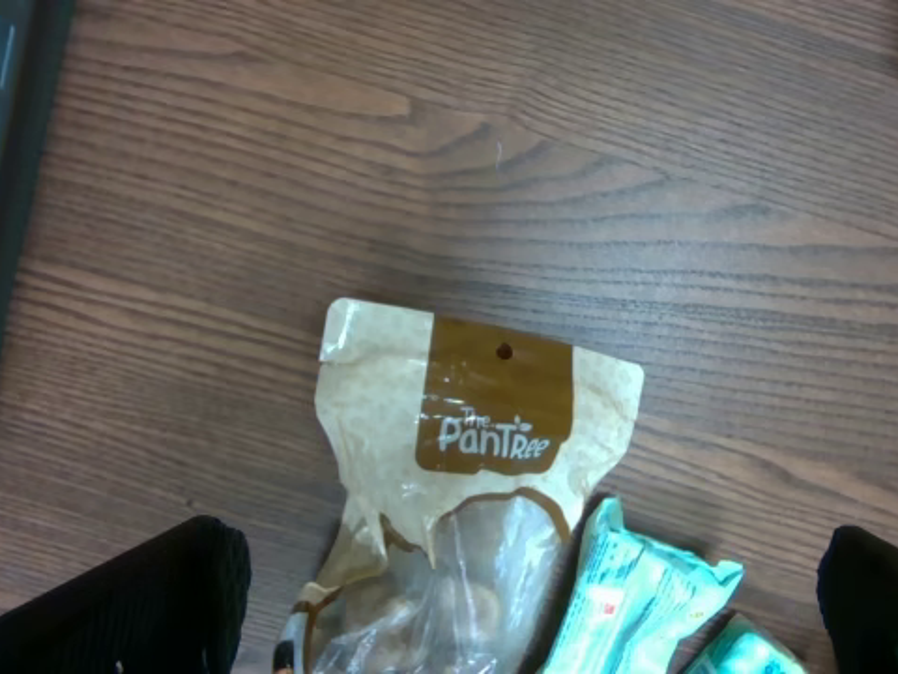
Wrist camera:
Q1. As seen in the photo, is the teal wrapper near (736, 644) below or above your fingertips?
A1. In the photo, the teal wrapper near (736, 644) is below the fingertips.

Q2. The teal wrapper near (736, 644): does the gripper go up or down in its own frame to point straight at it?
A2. To aim directly at the teal wrapper near (736, 644), the end effector must shift, in its own frame, down.

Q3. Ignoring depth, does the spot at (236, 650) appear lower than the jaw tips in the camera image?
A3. Yes.

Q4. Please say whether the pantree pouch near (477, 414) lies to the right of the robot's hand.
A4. no

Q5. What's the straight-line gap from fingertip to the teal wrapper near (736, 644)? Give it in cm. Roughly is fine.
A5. It measures 25 centimetres.

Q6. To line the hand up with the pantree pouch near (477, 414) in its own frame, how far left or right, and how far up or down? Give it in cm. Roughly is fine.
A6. The gripper should go 2 centimetres to the left and 7 centimetres down.

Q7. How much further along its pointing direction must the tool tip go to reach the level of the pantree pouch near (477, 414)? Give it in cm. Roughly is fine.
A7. Approximately 14 centimetres.

